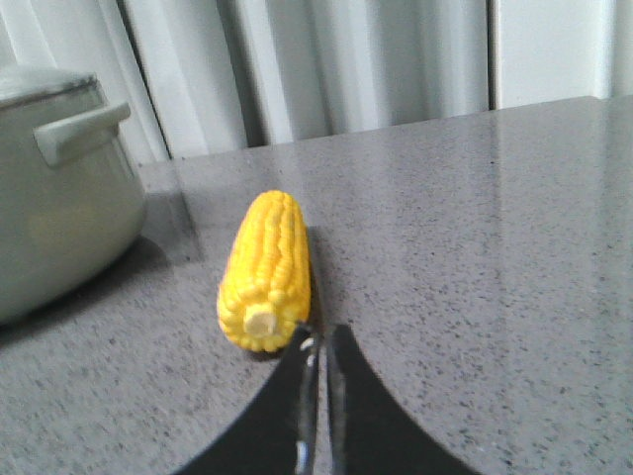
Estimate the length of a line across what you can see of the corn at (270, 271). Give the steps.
Real span ≈ 4.7 cm
Endpoints: (228, 261), (308, 281)
Span in pixels = √((308 − 228)² + (281 − 261)²) = 82 px
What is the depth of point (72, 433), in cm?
23.3
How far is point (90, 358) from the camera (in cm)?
28.6
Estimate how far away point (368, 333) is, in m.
0.26
